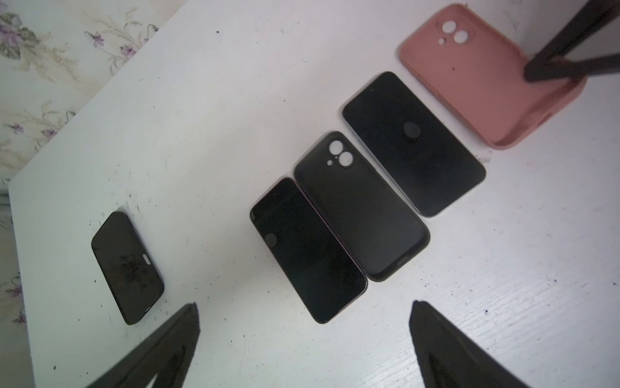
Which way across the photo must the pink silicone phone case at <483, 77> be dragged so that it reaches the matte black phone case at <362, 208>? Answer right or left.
left
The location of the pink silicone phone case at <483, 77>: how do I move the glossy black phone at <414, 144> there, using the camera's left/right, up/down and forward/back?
68 millimeters to the right; 63 millimeters up; 7 millimeters back
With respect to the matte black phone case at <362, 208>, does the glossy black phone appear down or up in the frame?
up
